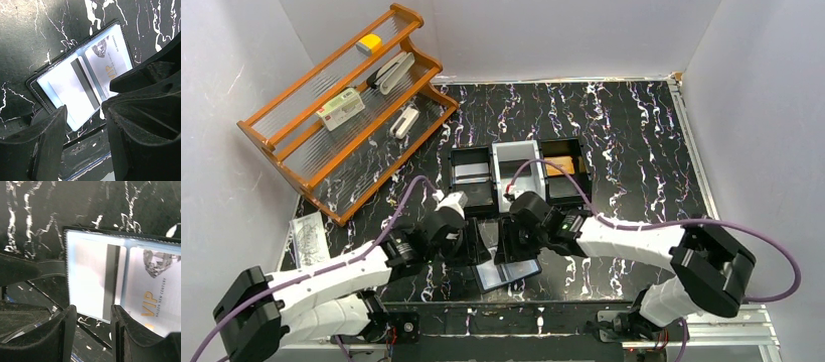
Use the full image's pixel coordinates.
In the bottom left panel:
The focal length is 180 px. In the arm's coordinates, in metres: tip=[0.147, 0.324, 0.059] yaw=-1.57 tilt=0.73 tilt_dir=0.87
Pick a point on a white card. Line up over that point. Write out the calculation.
White card: pixel (93, 282)
Going straight down, the gripper lands at: (113, 292)
Offset right in the image: about -0.025 m
Offset up in the image: about 0.005 m
Image right, in the arm's axes = (cos(yaw), sin(yaw)) = (cos(-1.57), sin(-1.57)) = (0.001, -1.000)
Image up, in the arm's axes = (-sin(yaw), cos(yaw)) = (1.000, 0.001)
Move = offset right * image right + offset up * image up = -0.025 * (0.001, -1.000) + 0.005 * (1.000, 0.001) = (0.005, 0.025) m
New position = tip + move = (0.147, 0.324) + (0.005, 0.025) = (0.152, 0.349) m
Distance to move = sqrt(0.005^2 + 0.025^2) = 0.025 m
Lined up before the move (within 0.02 m)? 0.025 >= 0.02, so no
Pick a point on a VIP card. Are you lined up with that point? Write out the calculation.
VIP card: pixel (160, 290)
Going straight down, the gripper lands at: (113, 292)
Offset right in the image: about 0.046 m
Offset up in the image: about 0.015 m
Image right, in the arm's axes = (cos(yaw), sin(yaw)) = (cos(-1.57), sin(-1.57)) = (0.001, -1.000)
Image up, in the arm's axes = (-sin(yaw), cos(yaw)) = (1.000, 0.001)
Move = offset right * image right + offset up * image up = 0.046 * (0.001, -1.000) + 0.015 * (1.000, 0.001) = (0.015, -0.046) m
New position = tip + move = (0.147, 0.324) + (0.015, -0.046) = (0.162, 0.278) m
Distance to move = sqrt(0.015^2 + (-0.046)^2) = 0.048 m
Lined up (within 0.02 m)? 0.048 >= 0.02, so no
